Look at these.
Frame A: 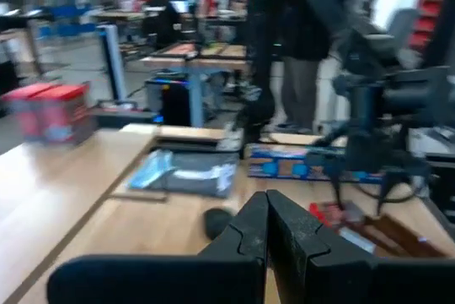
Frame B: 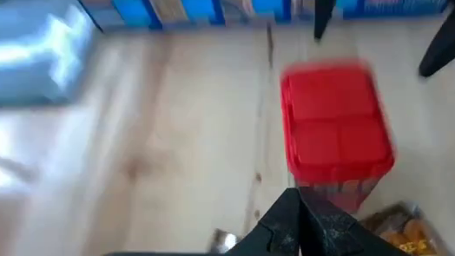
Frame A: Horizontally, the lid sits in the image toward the left.
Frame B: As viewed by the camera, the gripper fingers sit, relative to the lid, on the left.
